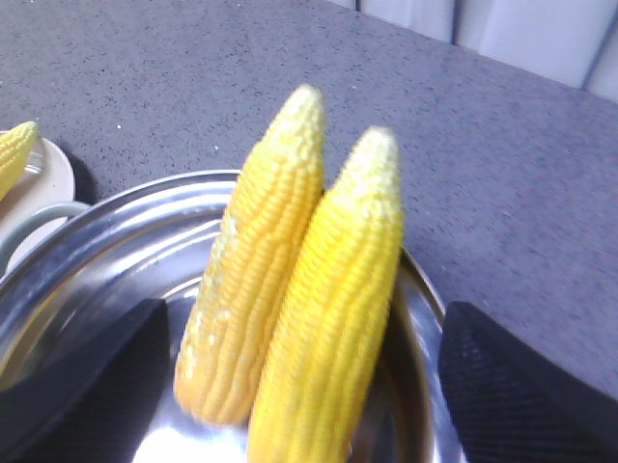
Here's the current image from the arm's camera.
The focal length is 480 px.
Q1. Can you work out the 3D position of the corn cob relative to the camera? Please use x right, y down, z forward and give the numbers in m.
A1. -0.014, -0.010, 0.210

